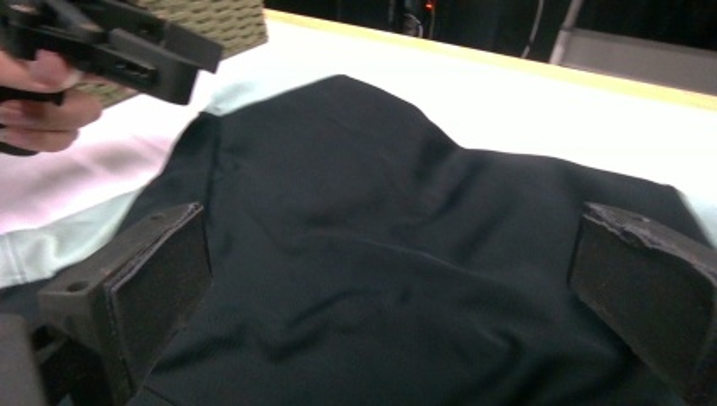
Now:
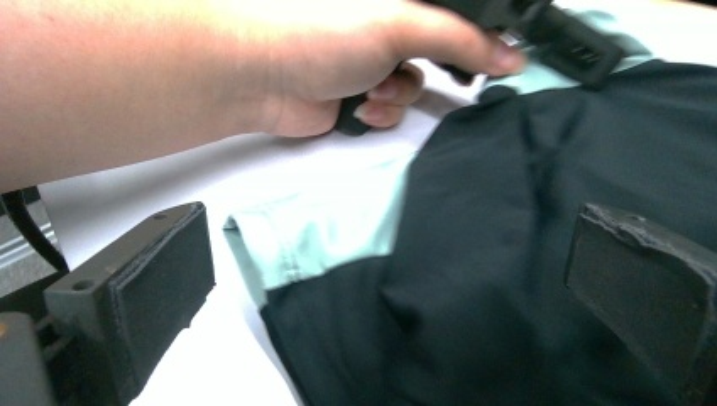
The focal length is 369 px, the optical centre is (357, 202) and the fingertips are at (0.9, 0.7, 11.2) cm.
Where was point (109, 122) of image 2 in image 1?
out of view
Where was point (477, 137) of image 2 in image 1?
[187, 156]
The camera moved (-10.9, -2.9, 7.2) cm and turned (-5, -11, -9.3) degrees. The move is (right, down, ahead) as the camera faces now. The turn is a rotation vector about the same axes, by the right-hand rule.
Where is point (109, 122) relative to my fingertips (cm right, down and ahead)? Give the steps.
Match in image 1: out of view, so can't triangulate
Depth: about 16.2 cm
Right of the camera = (x - centre x) * depth / focal length = (109 - 357) * 16.2 / 369 = -10.9 cm
Down from the camera = (y - centre y) * depth / focal length = (122 - 202) * 16.2 / 369 = -3.5 cm
From the fingertips = (right, down, depth) - fingertips = (-10.9, -3.5, 16.2) - (0.9, 0.7, 11.2) = (-11.8, -4.2, 5.0) cm
Would the fingertips close on that exact spot? no
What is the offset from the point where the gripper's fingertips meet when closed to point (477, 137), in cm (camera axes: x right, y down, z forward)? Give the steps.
Match in image 1: (187, 156)
Lens distortion: small
Without the rotation = (187, 156) rotated by (5, 11, 9.3) degrees = (276, 107)
Parallax in x = 276 - 477 = -201 px
Pixels from centre = 276 - 357 = -81 px
Depth = (focal length * move right - pixels from centre * move ahead) / parallax = (369 * (-10.9) - (-81) * 7.2) / (-201) = (-4022.1 - (-583.2)) / (-201) = -3438.9 / (-201) = 17.1 cm
Right of the camera = (x - centre x) * depth / focal length = (477 - 357) * 17.1 / 369 = 5.6 cm
Down from the camera = (y - centre y) * depth / focal length = (137 - 202) * 17.1 / 369 = -3.0 cm
From the fingertips = (right, down, depth) - fingertips = (5.6, -3.0, 17.1) - (0.9, 0.7, 11.2) = (4.7, -3.7, 5.9) cm
Would the fingertips close on that exact spot? no
